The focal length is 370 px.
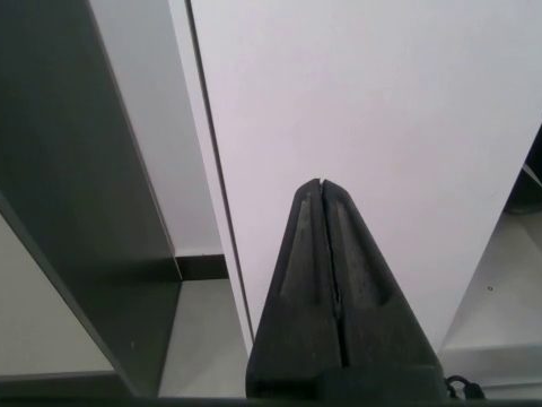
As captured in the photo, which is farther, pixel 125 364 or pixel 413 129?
pixel 125 364

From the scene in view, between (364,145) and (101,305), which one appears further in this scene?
(101,305)

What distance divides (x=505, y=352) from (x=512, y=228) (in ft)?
0.763

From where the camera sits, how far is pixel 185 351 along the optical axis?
667mm

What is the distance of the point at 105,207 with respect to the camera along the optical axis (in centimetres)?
48.4

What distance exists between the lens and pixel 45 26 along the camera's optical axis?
15.05 inches

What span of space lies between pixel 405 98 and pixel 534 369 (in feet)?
1.826

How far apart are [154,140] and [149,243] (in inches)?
6.71

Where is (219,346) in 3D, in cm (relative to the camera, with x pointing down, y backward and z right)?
(25.9, -66.9, -9.2)

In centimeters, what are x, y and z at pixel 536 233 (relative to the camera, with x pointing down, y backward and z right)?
(5.1, -60.3, 45.8)

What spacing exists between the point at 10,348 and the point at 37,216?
0.221 meters

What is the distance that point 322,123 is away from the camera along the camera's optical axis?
0.268 metres

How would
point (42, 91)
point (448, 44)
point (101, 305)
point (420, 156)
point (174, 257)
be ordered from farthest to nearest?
point (174, 257) → point (101, 305) → point (42, 91) → point (420, 156) → point (448, 44)

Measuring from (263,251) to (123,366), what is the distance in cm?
30.6

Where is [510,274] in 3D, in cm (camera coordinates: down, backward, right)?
(11.4, -56.7, 38.7)

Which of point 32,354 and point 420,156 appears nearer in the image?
point 420,156

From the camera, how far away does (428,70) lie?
0.791 ft

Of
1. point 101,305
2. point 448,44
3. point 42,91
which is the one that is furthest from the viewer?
point 101,305

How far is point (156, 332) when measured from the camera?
0.628 meters

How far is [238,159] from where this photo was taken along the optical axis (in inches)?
11.36

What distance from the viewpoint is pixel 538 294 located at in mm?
537

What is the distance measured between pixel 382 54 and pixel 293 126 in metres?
0.077

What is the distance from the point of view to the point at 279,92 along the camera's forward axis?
253 millimetres
